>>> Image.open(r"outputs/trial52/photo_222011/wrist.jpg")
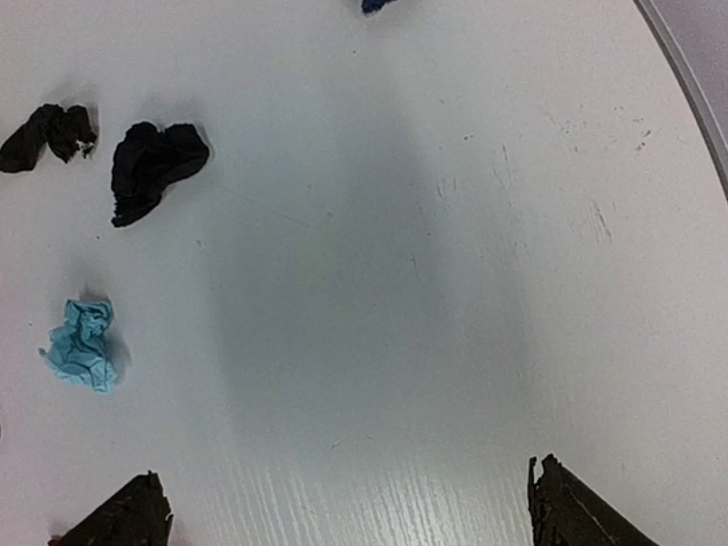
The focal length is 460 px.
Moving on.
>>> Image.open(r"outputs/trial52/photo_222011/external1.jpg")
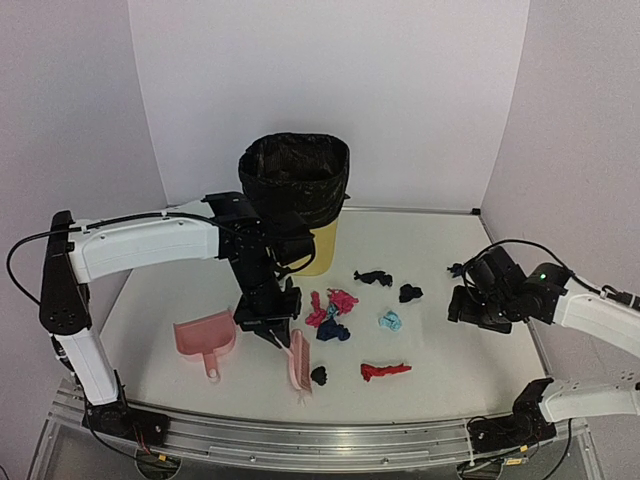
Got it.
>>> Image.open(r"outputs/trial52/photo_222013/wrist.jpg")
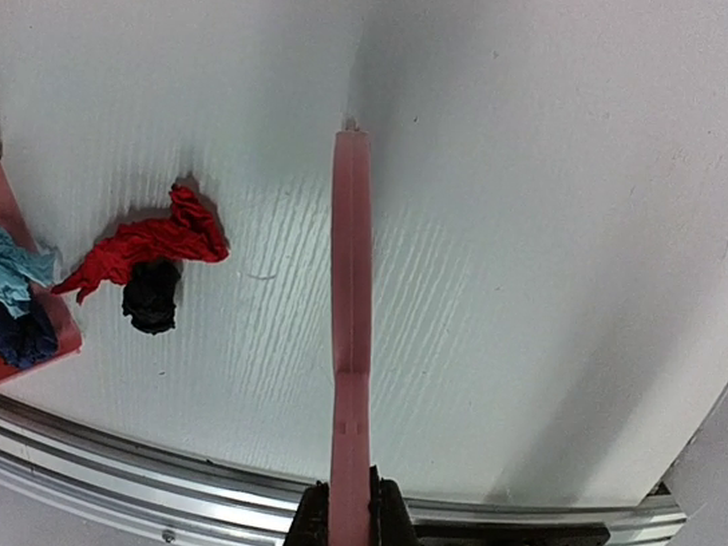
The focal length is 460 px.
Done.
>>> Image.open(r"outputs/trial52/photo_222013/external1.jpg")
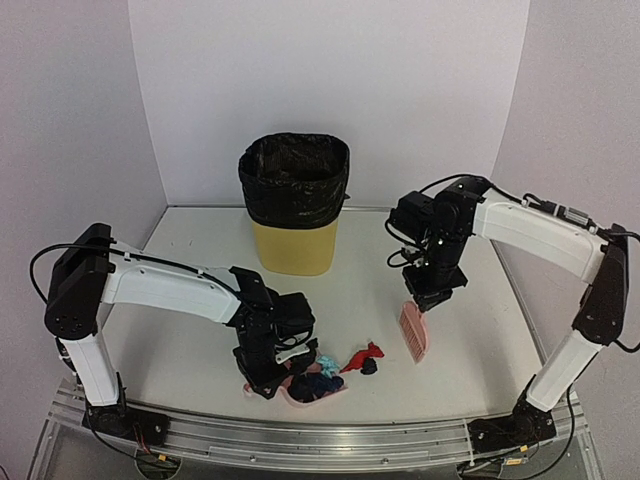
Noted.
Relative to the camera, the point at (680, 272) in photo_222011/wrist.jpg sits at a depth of 0.209 m.
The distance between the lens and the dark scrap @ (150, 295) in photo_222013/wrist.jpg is 0.214 m.
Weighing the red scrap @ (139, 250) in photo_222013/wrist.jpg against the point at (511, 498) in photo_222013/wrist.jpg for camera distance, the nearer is the red scrap @ (139, 250) in photo_222013/wrist.jpg.
